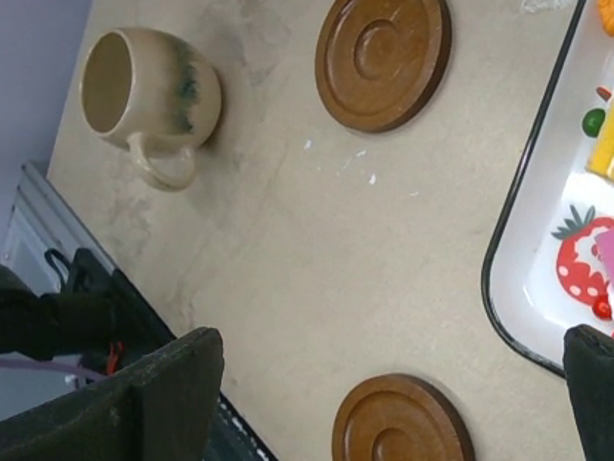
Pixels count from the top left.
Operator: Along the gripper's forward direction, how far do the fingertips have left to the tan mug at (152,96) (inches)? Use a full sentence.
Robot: The gripper's remaining advance to be level with the tan mug at (152,96) is 11.9in.
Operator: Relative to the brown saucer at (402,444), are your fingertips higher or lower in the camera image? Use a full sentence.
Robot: The fingertips are higher in the camera image.
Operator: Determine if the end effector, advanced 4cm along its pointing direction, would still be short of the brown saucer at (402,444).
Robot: Yes.
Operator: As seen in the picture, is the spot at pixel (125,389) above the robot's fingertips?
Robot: No.
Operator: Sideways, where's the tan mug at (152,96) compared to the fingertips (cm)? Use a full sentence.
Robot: With respect to the gripper tips, the lateral displacement of the tan mug at (152,96) is 18.6cm left.
